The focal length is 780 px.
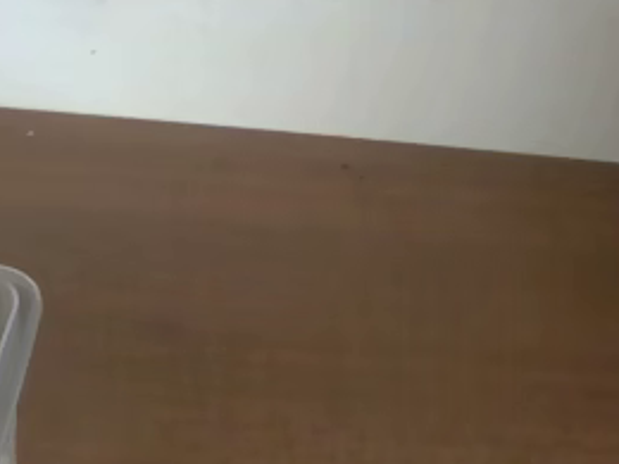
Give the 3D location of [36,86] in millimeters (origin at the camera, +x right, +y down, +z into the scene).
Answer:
(-215, -114, 588)

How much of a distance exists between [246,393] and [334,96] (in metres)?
0.320

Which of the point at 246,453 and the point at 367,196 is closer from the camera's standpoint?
the point at 246,453

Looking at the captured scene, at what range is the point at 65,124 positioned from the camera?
58.3cm

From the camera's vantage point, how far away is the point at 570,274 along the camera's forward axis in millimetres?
510

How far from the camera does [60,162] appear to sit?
0.528 meters

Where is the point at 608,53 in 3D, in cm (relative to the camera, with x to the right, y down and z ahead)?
(22.8, -13.8, 62.7)

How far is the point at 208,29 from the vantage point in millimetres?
582

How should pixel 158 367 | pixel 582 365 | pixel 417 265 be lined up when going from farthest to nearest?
pixel 417 265, pixel 582 365, pixel 158 367

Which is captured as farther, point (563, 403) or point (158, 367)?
point (563, 403)

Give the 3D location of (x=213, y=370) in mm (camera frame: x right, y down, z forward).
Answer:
(-48, 68, 375)

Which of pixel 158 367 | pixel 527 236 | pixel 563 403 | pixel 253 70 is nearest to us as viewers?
pixel 158 367

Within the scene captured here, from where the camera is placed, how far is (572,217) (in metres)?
0.582

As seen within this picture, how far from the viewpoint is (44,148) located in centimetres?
54.2

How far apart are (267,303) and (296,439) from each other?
0.333ft

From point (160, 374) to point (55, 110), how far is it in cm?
31.6

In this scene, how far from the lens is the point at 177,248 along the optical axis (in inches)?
18.10

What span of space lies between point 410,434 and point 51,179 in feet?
0.963

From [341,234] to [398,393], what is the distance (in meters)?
0.148

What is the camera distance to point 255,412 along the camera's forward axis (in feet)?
1.164

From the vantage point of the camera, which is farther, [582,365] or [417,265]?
[417,265]

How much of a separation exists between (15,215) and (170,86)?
18.8 centimetres

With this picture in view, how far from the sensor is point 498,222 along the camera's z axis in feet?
1.826
